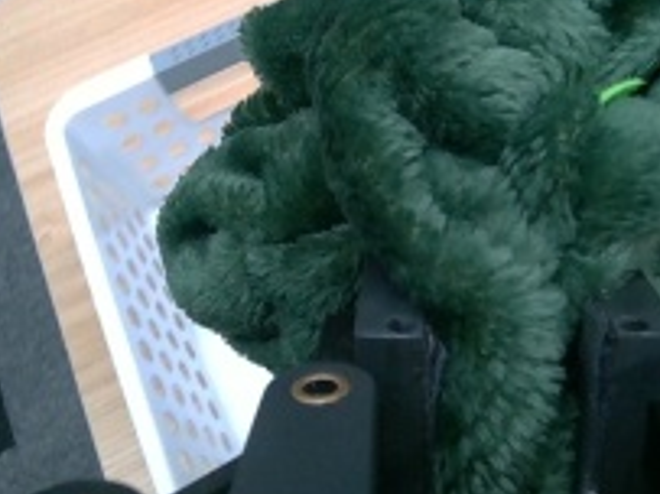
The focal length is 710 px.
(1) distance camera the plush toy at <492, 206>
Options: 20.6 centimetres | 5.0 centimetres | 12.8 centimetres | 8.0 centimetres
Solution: 8.0 centimetres
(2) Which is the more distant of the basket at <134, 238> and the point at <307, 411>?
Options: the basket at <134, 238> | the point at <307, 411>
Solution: the basket at <134, 238>
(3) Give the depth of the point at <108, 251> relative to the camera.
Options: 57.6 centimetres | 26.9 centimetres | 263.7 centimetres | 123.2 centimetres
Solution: 26.9 centimetres
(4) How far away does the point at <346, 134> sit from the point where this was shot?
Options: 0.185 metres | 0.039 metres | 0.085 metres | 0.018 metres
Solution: 0.085 metres
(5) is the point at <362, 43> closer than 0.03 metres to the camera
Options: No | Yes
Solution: No
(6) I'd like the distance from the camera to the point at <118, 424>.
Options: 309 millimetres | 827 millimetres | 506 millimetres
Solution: 309 millimetres
